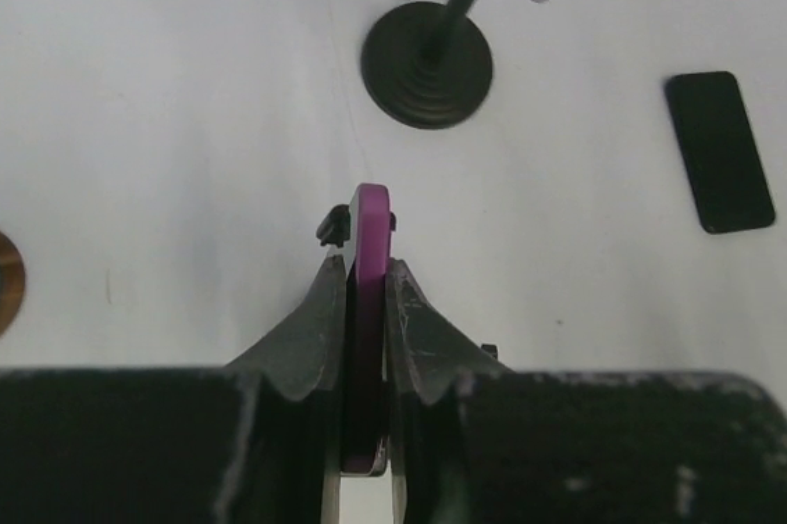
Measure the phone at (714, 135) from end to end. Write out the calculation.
Physical size ≈ 14.7 cm
Edge pixels: (698, 74), (741, 229)
Size in pixels = √((741 − 698)² + (229 − 74)²) = 161 px
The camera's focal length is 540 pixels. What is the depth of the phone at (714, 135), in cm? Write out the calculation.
Depth = focal length × physical size / size in pixels = 540 × 14.7 / 161 = 49.3 cm
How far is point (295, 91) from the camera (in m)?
0.445
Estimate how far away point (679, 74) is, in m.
0.497
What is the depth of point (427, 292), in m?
0.421
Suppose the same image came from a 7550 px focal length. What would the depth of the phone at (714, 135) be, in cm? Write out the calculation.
Depth = focal length × physical size / size in pixels = 7550 × 14.7 / 161 = 689.3 cm
